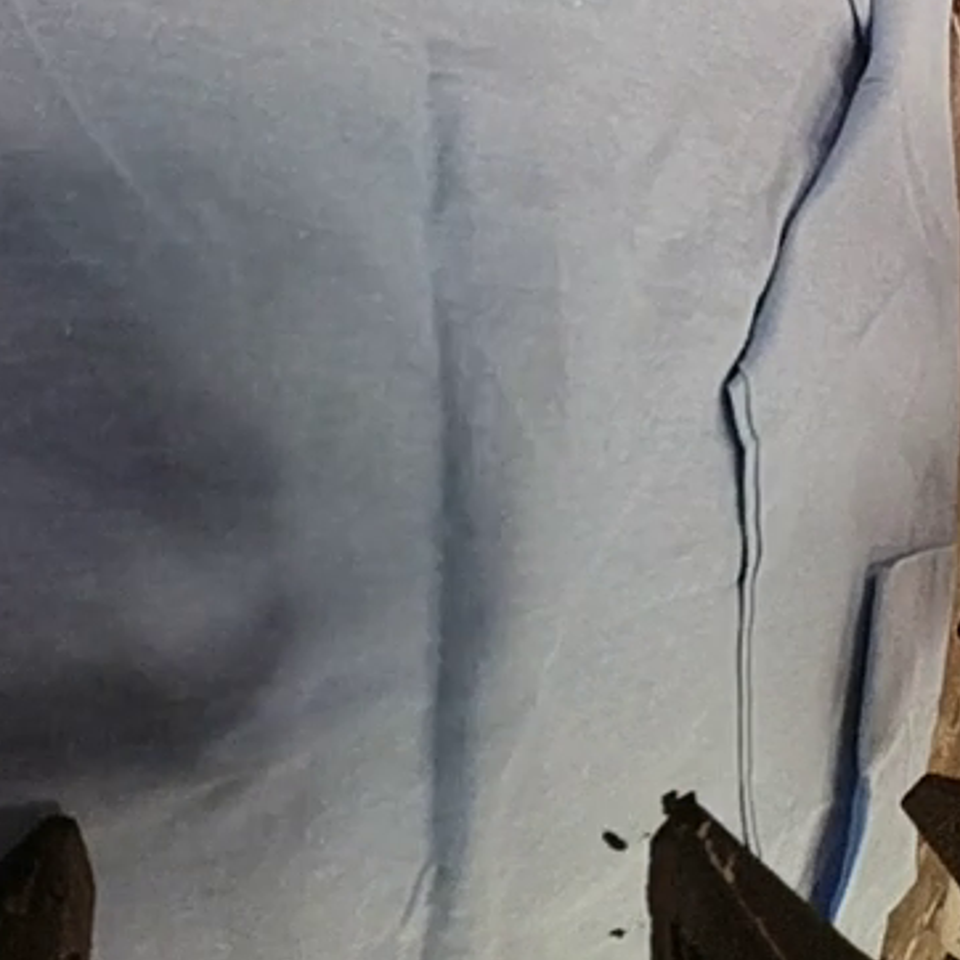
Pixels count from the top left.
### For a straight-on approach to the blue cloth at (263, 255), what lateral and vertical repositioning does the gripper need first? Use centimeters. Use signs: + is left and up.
1.3, 5.7

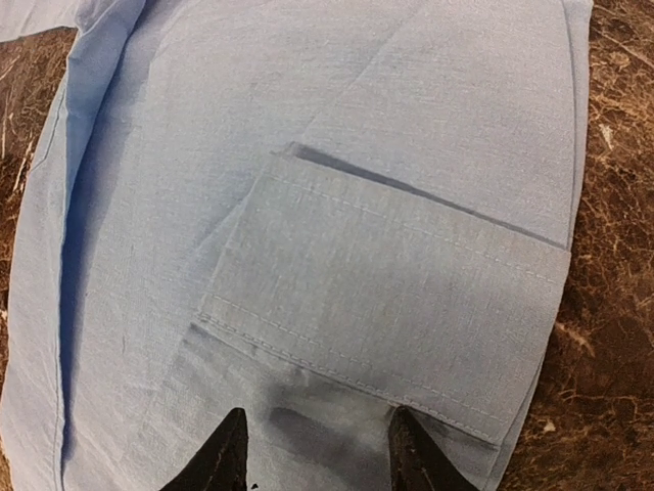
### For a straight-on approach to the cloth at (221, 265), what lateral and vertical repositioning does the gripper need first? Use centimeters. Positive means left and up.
3.3, 3.2

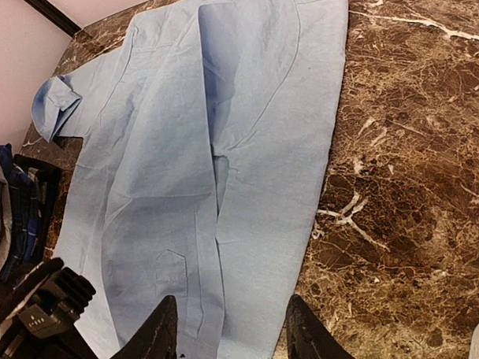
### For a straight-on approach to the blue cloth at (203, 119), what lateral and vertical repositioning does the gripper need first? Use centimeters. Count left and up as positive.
3.0, 1.6

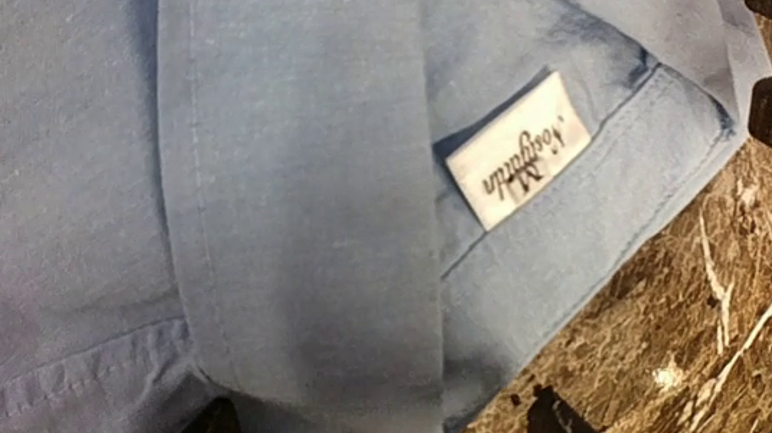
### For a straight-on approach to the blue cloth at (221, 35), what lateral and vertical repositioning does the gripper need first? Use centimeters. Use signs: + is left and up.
2.6, 7.5

